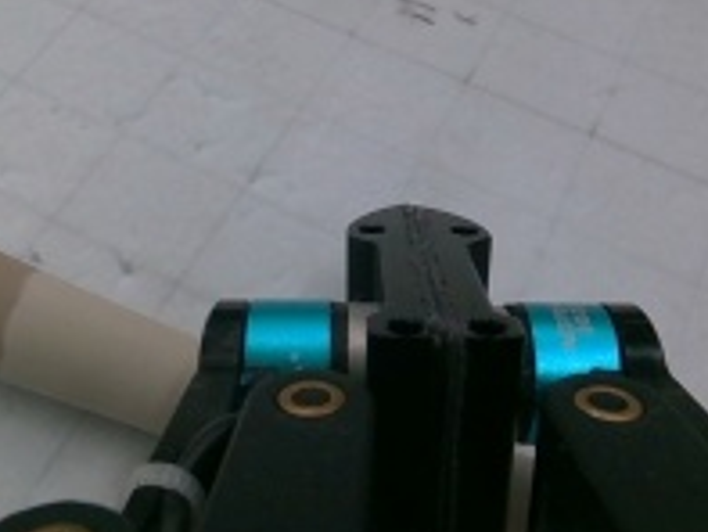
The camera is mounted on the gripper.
- Between the point at 213,134 and the point at 558,476, which is further from where the shot was taken?
- Probably the point at 213,134.
- Compared with the point at 213,404, is the point at 688,325 farther from the camera? (yes/no)
- yes
- In this image, is the point at 282,84 over 20 centimeters away from the camera? (yes/no)
- no
- What's the distance from my viewpoint to the point at 73,188?
- Estimated at 12.6 centimeters.
- If I'm looking through this camera, how far away is the point at 652,400?
- I'd say 6.8 centimeters.
